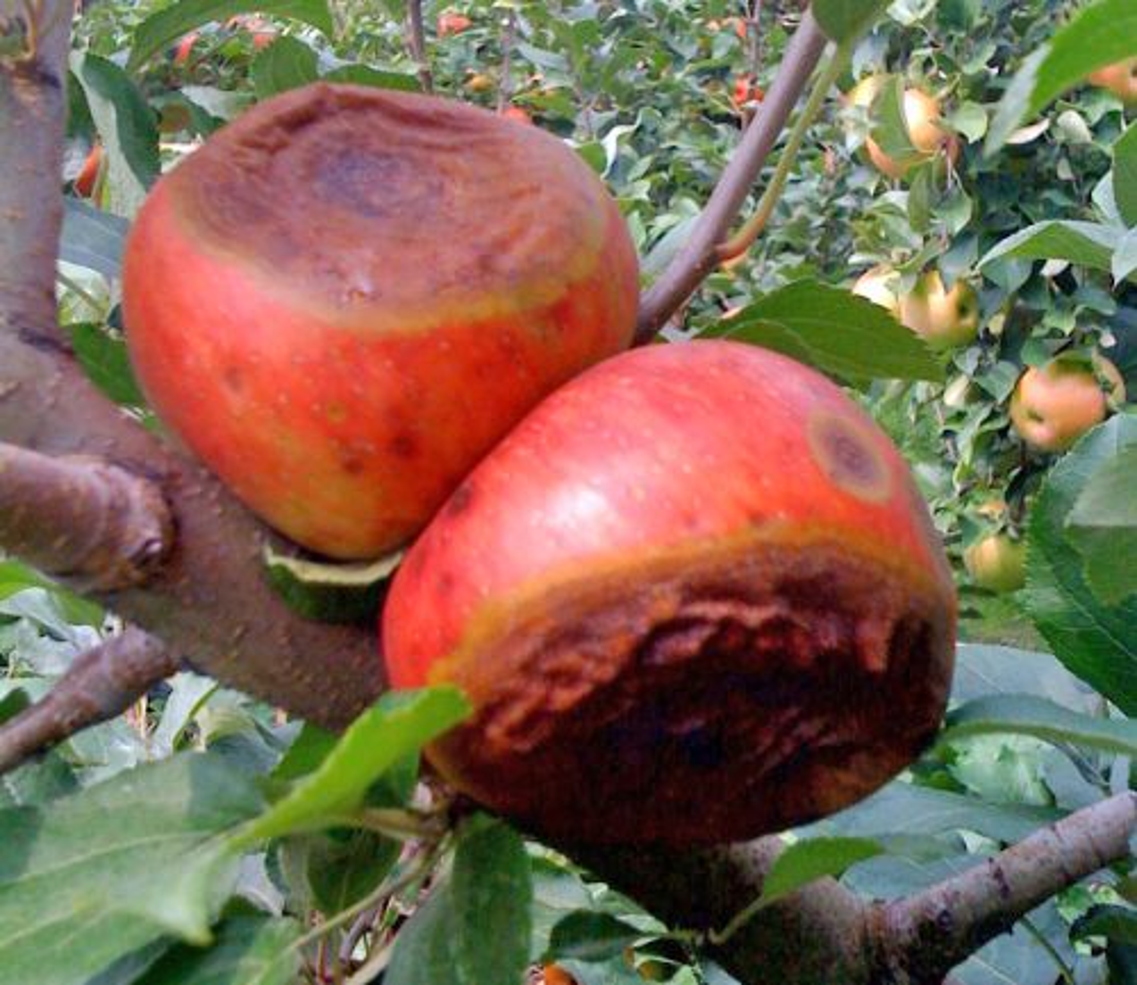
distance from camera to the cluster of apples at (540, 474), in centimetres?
The depth is 30.8 cm.

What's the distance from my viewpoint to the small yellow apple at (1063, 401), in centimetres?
It's about 134.4 cm away.

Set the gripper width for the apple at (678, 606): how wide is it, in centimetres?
Close to 7.5 cm.

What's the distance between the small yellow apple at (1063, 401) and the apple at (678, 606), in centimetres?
Somewhere around 108.3 cm.

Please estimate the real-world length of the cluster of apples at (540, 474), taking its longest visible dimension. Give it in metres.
I make the cluster of apples at (540, 474) about 0.127 m.

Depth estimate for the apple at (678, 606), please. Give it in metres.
I'd say 0.298 m.

